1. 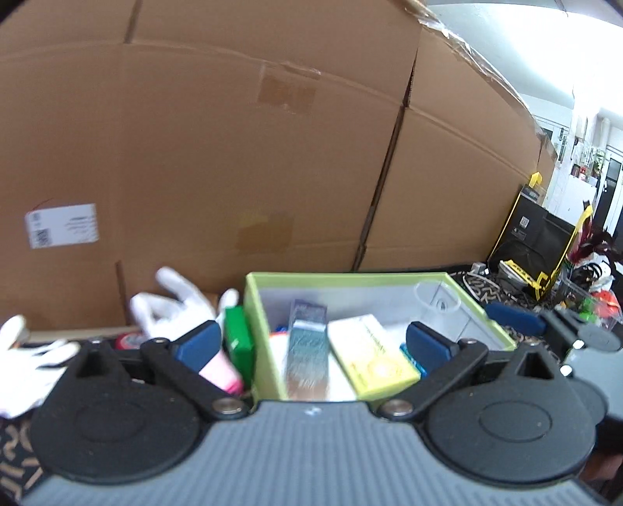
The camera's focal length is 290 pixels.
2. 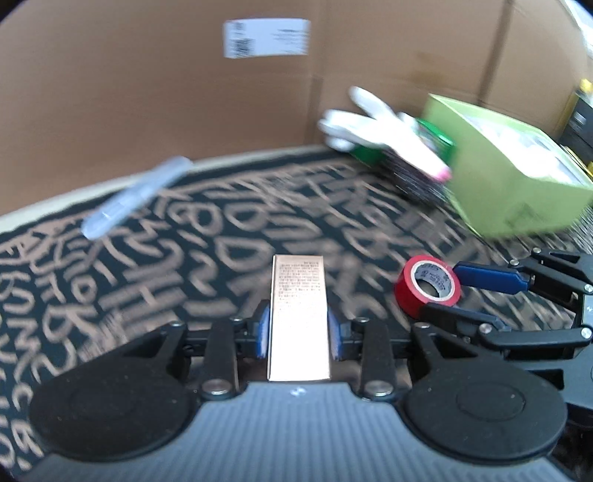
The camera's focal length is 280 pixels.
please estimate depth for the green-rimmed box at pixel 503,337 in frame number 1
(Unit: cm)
29.1 centimetres
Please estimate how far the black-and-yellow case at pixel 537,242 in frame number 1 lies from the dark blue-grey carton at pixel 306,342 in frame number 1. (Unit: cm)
72.5 centimetres
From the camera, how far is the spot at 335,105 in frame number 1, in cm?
30.9 centimetres
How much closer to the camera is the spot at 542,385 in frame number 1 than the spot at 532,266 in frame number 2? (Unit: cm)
9.0 centimetres
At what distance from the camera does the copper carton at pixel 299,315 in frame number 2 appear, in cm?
13.2 centimetres
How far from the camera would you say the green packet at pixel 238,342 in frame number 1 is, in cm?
25.3 centimetres
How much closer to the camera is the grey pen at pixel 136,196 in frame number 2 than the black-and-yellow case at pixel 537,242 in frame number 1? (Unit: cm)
39.2 centimetres
